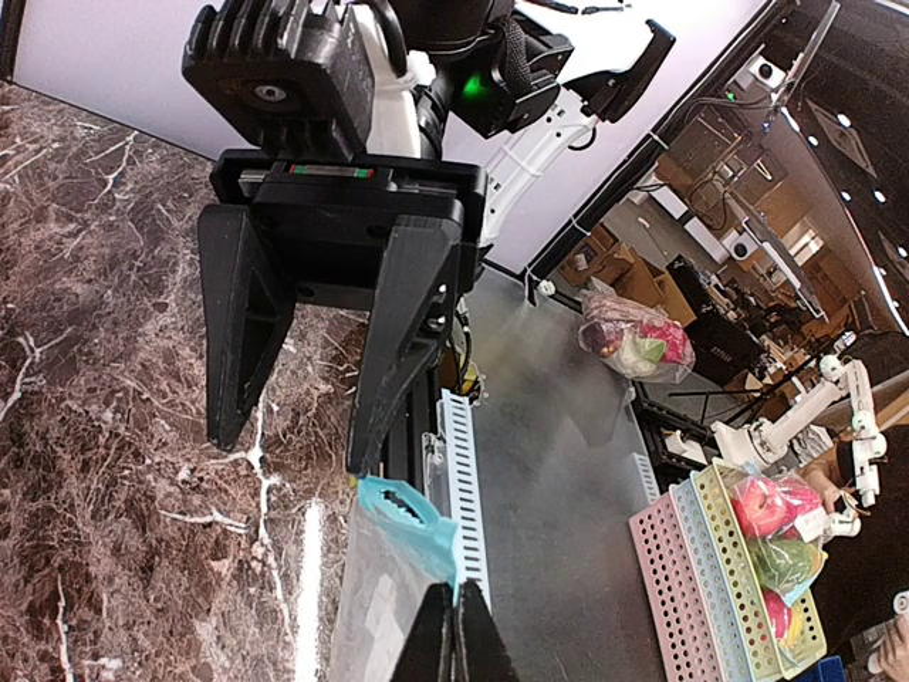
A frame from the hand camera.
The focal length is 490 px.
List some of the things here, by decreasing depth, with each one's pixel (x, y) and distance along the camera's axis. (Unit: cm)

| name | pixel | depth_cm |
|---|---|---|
| cardboard box | [644, 283] | 319.5 |
| cardboard box | [621, 257] | 314.9 |
| yellow plastic basket | [712, 485] | 52.2 |
| pink plastic basket | [686, 641] | 46.2 |
| bag of fruit | [781, 519] | 45.6 |

